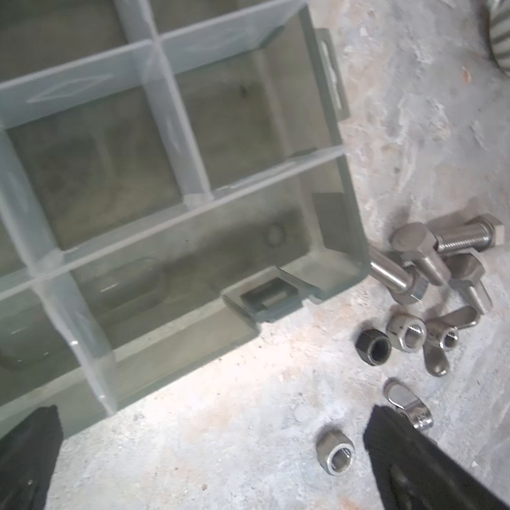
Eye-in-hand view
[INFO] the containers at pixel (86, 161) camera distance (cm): 17
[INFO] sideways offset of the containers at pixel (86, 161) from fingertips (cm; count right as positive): -7
